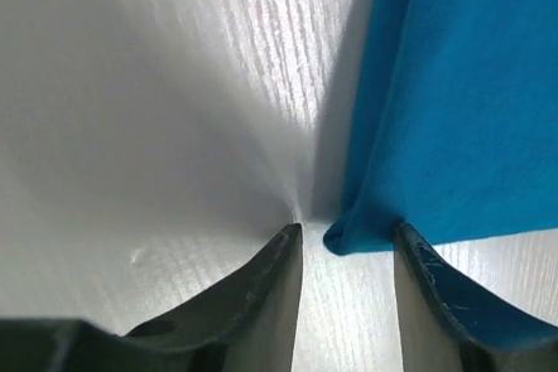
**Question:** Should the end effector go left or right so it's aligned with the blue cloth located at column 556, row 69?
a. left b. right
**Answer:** b

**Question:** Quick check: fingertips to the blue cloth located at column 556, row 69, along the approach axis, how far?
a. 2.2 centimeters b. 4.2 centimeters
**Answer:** b

